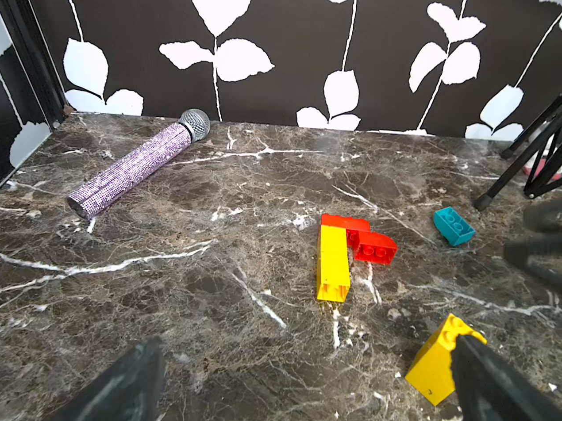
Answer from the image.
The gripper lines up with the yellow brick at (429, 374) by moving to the right.
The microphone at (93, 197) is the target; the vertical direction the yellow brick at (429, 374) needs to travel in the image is up.
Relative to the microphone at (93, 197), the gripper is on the right.
